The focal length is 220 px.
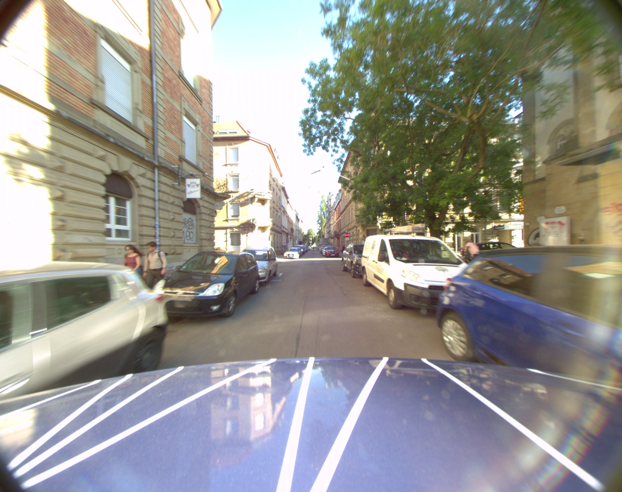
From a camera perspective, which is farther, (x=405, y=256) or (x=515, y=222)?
(x=515, y=222)

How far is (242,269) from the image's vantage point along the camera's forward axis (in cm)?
624

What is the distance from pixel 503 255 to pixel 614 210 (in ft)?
34.8

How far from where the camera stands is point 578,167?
496cm

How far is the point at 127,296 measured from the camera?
259 cm

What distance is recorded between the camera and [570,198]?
919cm

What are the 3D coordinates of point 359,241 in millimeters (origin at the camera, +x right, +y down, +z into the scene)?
(6582, -1026, 30358)

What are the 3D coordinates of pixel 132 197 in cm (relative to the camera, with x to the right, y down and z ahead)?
(-601, -169, 730)

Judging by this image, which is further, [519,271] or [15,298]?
[519,271]

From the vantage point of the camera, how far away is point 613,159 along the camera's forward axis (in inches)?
184

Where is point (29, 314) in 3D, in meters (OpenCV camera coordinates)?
(-2.14, 0.49, 1.65)

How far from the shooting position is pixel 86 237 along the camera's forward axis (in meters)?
5.67

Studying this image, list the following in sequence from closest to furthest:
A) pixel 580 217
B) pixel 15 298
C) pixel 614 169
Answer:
pixel 15 298 → pixel 614 169 → pixel 580 217

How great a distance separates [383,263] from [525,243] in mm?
14639

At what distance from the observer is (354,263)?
1007 cm

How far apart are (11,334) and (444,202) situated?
416 inches

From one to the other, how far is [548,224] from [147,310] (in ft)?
47.7

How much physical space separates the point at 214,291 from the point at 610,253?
863 cm

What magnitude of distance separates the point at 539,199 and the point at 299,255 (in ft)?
70.6

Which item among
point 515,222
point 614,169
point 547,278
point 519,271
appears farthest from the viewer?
point 515,222

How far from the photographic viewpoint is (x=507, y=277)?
250 centimetres

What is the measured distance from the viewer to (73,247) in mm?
5325

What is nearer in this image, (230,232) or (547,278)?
(547,278)
